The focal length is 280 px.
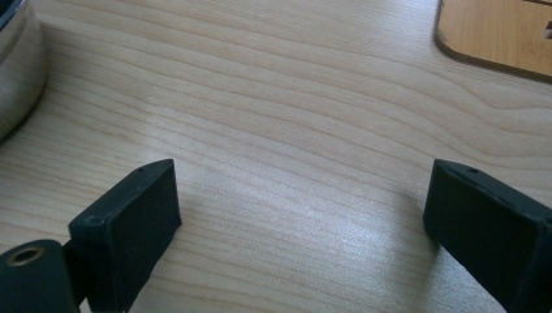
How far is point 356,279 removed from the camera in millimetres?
91

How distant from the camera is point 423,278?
9.1 centimetres

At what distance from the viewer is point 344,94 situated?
12.5 centimetres

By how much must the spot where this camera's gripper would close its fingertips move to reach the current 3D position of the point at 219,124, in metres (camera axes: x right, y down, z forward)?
(-0.032, -0.020, 0.006)

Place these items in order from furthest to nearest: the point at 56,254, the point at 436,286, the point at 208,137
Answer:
the point at 208,137
the point at 436,286
the point at 56,254

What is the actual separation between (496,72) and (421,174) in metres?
0.069

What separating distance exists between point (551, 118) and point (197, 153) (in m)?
0.147

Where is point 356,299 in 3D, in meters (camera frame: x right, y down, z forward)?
(0.025, 0.045, 0.088)

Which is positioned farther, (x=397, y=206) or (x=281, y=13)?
(x=281, y=13)

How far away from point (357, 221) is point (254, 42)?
9.7cm

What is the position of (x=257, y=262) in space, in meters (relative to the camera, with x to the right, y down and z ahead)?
(-0.006, 0.035, 0.094)

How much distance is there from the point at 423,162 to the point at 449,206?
0.121ft

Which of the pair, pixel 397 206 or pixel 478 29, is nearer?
pixel 397 206

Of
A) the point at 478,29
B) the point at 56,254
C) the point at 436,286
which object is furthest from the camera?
the point at 478,29

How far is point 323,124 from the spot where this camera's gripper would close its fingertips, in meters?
0.023

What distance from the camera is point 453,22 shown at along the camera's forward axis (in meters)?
0.140

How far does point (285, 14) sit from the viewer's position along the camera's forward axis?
14.9 centimetres

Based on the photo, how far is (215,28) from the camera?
145mm

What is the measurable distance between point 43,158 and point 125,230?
8.1 cm

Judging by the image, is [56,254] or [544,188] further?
[544,188]

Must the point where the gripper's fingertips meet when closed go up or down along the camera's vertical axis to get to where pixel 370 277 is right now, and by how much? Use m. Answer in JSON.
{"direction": "down", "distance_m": 0.033}

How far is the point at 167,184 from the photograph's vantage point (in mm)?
78

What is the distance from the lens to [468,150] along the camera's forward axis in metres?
0.111

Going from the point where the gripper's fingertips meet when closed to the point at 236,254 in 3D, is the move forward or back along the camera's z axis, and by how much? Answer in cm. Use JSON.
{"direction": "back", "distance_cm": 1.7}

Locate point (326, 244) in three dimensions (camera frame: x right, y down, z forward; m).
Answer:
(0.017, 0.030, 0.096)

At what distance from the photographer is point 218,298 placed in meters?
0.089
